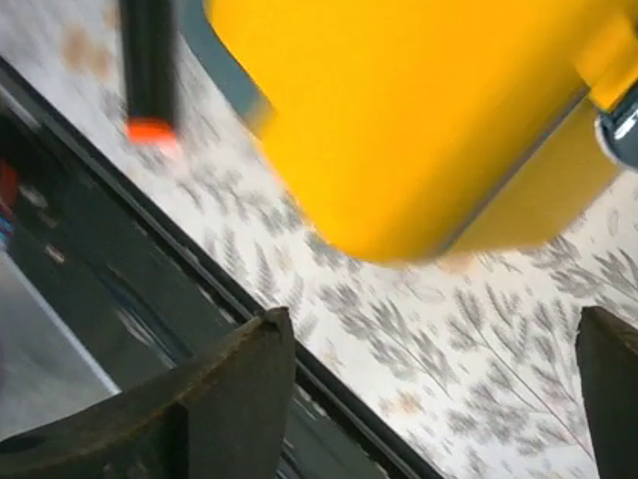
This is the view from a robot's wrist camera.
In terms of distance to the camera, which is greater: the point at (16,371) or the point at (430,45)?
the point at (16,371)

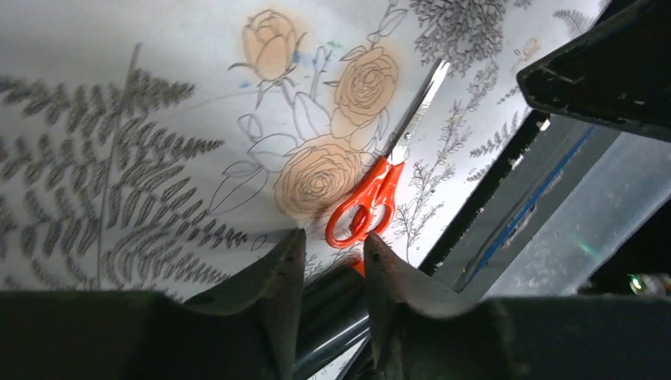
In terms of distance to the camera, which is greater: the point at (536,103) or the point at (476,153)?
the point at (476,153)

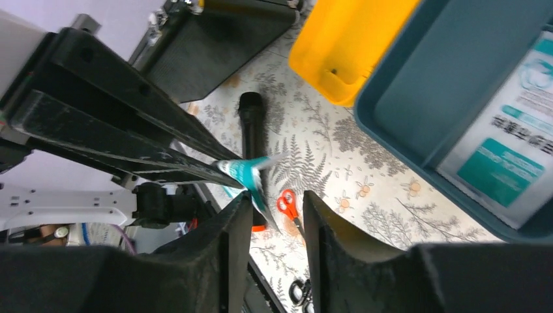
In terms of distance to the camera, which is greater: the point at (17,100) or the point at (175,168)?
the point at (175,168)

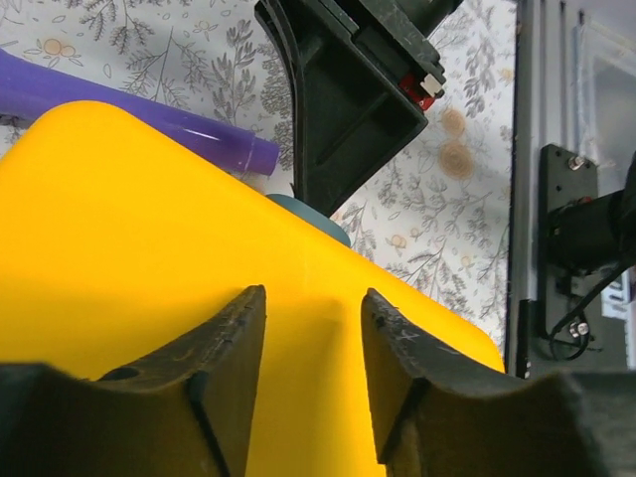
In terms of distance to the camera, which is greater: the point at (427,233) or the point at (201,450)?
the point at (427,233)

